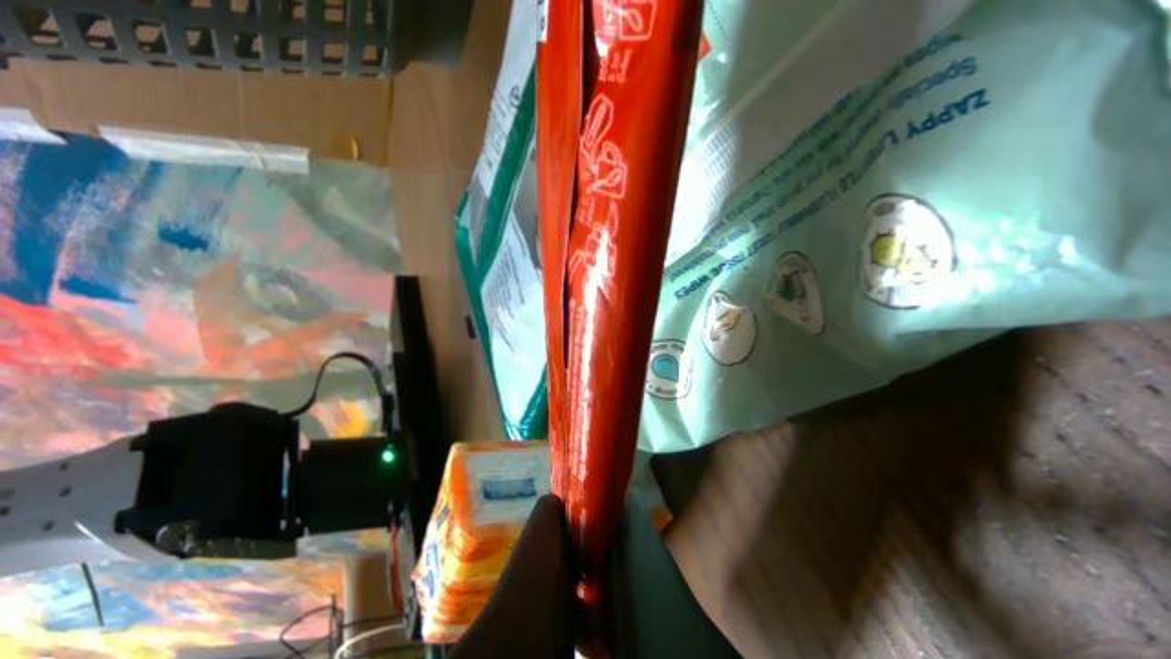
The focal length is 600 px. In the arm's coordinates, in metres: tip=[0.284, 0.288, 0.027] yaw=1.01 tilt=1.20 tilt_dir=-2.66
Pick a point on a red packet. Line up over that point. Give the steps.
Red packet: pixel (619, 44)
Spot straight below the gripper: (768, 520)
Error right in the picture ~ 0.037 m, ignoring height (the point only appears left of the landing spot because of the viewpoint)
Error up in the picture ~ 0.061 m
Picture right, in the arm's axes = (cos(yaw), sin(yaw)) = (cos(1.01), sin(1.01)) = (0.532, 0.847)
Picture up, in the arm's axes = (-sin(yaw), cos(yaw)) = (-0.847, 0.532)
Move = error right * picture right + error up * picture up = 0.037 * (0.532, 0.847) + 0.061 * (-0.847, 0.532) = (-0.032, 0.064) m
Goal = tip + move = (0.284, 0.288) + (-0.032, 0.064) = (0.252, 0.352) m
Length of the move = sqrt((-0.032)**2 + 0.064**2) = 0.072 m
Lined up to begin with (within 0.02 m)? 0.072 >= 0.02, so no
